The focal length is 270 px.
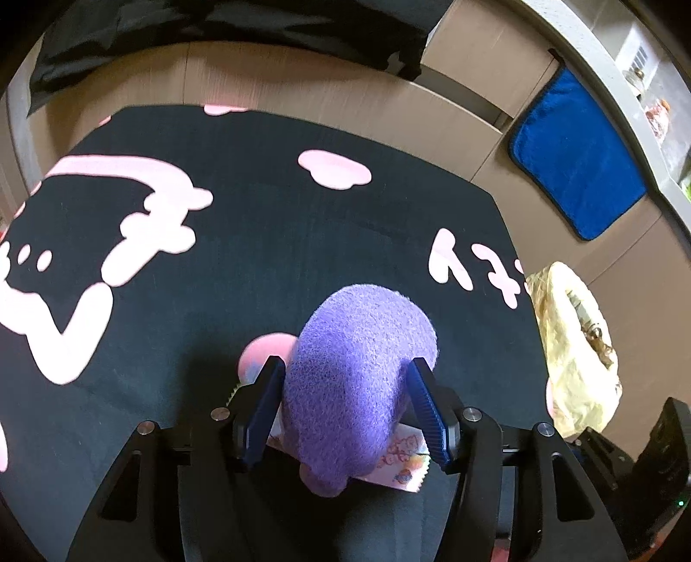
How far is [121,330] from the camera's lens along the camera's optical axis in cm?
11.3

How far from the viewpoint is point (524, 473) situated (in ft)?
0.172

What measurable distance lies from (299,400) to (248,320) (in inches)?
2.42

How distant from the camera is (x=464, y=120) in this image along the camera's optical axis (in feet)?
0.898

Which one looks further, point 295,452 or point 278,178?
point 278,178

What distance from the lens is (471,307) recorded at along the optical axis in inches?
8.09

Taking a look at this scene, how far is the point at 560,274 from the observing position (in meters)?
0.280

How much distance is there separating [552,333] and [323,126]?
1.232 ft

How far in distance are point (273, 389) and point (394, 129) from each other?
1.101 feet

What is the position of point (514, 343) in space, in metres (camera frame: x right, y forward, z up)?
(0.151, 0.203, -0.046)

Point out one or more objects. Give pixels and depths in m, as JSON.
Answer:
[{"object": "purple sponge", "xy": [359, 389], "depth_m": 0.108}, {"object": "wrapper", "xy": [400, 469], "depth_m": 0.125}]

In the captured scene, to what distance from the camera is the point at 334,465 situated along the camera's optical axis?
0.096 metres

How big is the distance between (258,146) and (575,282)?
498 millimetres

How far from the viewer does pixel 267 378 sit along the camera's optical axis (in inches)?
3.80

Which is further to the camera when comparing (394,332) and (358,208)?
(358,208)

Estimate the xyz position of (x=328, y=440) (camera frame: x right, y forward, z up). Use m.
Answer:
(-0.008, 0.097, -0.060)

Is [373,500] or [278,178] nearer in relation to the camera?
[373,500]

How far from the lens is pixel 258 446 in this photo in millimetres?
71
